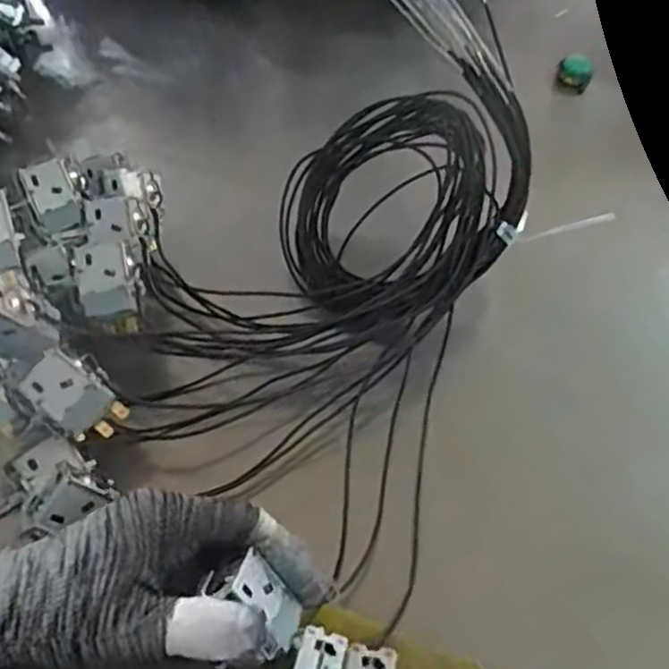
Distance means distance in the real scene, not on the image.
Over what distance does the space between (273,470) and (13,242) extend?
0.680 feet

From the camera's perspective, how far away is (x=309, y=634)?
332 mm

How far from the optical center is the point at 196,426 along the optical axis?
18.30 inches

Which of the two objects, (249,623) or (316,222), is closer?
(249,623)

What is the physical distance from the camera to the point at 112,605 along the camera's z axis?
0.988 ft

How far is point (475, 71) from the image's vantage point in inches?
19.08

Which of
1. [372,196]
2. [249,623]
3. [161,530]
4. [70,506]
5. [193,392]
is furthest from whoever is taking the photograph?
[372,196]

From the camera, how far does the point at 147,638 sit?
0.976 ft

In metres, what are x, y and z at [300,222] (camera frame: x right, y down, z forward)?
(-0.024, -0.079, 0.499)

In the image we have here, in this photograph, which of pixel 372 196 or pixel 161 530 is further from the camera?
pixel 372 196

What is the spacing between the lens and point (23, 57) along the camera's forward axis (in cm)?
65.5

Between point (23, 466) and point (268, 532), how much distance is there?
158mm

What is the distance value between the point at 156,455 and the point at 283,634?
6.50 inches

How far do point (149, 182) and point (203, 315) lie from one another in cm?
9.8

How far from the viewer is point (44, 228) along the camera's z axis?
47.5 centimetres

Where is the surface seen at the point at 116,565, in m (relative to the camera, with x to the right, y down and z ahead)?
(-0.095, 0.101, 0.310)

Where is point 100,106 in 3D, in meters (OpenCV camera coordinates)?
(-0.207, -0.202, 0.630)

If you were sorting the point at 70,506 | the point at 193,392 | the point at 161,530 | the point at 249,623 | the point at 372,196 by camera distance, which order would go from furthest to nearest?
the point at 372,196 > the point at 193,392 > the point at 70,506 > the point at 161,530 > the point at 249,623

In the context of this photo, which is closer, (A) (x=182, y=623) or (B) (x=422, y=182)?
(A) (x=182, y=623)

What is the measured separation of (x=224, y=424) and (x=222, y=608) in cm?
17.8

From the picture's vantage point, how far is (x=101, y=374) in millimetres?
404

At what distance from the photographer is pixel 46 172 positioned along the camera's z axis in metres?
0.461

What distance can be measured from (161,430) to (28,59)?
41.0 centimetres
